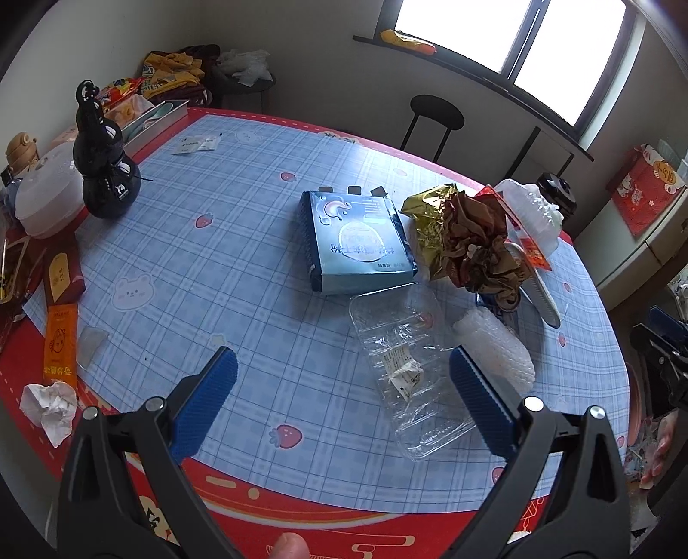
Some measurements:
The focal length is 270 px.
(1) Am I right that the desk near 241,266 is closer to the camera than the surface at 349,152, or not? Write 1 for yes and 0 for no.
Solution: 1
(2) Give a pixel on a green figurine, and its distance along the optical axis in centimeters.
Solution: No green figurine in view
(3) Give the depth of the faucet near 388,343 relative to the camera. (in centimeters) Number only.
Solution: Not in frame
(4) Are the camera and the surface at 528,359 separated by more than 50 centimetres? Write 1 for yes and 0 for no.
Solution: 0
(5) the depth at the surface at 275,271? (in centimeters) Number only.
Solution: 30.7
